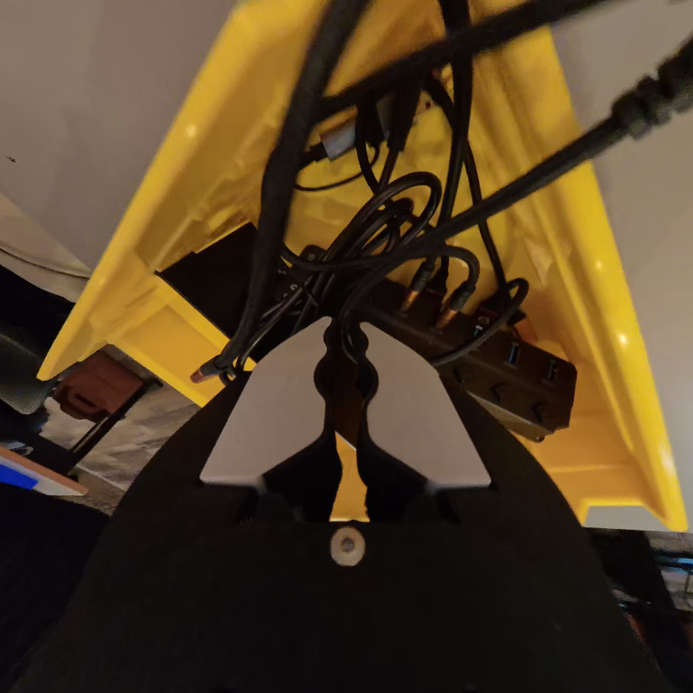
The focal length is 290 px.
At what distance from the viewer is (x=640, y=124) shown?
53mm

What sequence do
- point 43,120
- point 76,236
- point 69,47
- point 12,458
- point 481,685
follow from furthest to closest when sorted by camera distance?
1. point 12,458
2. point 76,236
3. point 43,120
4. point 69,47
5. point 481,685

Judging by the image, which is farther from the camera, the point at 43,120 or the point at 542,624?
the point at 43,120

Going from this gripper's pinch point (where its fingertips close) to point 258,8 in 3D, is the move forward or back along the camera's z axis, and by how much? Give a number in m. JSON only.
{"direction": "back", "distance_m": 0.089}

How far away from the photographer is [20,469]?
1.357 m

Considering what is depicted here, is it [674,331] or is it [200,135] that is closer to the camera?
[200,135]

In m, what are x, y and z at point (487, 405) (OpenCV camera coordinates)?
(0.076, 0.032, 0.156)

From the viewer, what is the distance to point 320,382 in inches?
3.65

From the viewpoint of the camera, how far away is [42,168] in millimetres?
202

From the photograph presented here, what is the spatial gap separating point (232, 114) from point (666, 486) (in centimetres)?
18.6

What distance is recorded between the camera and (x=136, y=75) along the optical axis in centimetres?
15.0

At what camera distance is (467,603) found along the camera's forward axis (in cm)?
4.3

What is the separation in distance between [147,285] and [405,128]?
0.486ft

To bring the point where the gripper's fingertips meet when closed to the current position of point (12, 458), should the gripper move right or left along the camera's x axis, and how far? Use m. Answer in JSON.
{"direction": "left", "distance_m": 1.516}

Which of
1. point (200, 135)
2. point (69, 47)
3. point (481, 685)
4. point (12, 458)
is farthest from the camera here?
point (12, 458)

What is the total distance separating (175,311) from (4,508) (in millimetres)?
252

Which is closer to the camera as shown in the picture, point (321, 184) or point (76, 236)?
point (321, 184)

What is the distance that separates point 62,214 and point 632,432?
369mm

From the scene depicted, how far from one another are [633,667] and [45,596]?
425mm

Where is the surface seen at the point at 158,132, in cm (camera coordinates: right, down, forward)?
(-10.7, -12.2, 16.6)

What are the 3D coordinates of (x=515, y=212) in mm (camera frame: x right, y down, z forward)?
(80, -64, 138)

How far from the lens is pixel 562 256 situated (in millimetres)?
80

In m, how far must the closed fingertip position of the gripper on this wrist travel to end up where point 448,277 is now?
0.077

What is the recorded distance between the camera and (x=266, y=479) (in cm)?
6.3

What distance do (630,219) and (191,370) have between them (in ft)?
1.038

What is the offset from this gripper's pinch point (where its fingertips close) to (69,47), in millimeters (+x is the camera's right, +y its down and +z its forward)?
(-143, -143, 6)

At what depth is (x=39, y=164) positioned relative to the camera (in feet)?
0.659
